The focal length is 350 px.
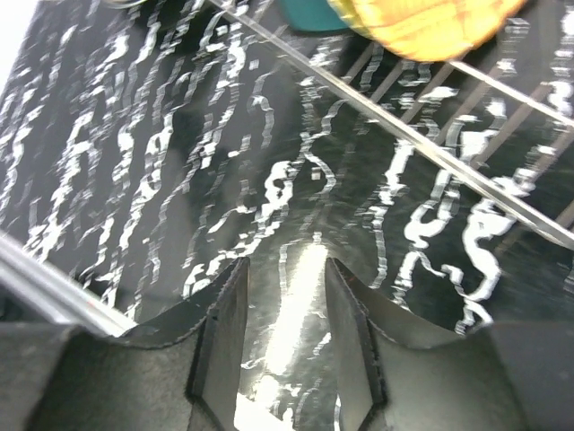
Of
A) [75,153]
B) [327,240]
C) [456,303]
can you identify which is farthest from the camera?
[75,153]

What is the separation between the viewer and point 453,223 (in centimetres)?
25.4

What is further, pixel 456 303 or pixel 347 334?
pixel 456 303

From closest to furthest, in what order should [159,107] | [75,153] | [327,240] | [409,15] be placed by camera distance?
[409,15] < [327,240] < [159,107] < [75,153]

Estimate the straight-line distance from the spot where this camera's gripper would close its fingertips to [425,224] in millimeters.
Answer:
153

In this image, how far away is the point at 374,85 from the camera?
29.8 centimetres

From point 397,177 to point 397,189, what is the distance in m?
0.01

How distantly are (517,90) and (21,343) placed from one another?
30.9 centimetres

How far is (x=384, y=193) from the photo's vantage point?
0.913ft

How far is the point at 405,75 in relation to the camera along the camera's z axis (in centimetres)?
28.9

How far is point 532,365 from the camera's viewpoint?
0.03 meters

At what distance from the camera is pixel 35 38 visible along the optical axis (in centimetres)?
54.5

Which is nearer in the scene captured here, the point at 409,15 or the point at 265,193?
the point at 409,15

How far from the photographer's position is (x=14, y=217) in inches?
18.90

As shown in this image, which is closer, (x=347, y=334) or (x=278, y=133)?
(x=347, y=334)

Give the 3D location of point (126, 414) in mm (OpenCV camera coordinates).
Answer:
(-23, 27, 48)

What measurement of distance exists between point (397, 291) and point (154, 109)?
1.086ft

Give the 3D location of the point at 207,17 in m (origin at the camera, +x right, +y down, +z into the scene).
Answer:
(-0.095, -0.230, 0.397)

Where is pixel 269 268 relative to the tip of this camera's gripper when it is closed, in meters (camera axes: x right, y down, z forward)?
(-0.017, 0.024, 0.158)

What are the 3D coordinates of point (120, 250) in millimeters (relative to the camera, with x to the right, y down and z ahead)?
(-187, 35, 385)

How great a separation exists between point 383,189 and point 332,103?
0.302 ft

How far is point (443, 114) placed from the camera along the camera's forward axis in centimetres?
27.1

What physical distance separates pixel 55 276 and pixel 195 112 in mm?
264

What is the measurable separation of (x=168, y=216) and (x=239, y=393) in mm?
186

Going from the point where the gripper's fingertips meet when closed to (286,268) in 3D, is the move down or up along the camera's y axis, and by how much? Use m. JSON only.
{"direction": "down", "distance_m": 0.022}

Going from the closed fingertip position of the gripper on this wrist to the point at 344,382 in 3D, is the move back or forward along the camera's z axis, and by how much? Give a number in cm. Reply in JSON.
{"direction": "back", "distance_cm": 4.7}

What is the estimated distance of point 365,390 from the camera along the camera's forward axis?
0.246 feet
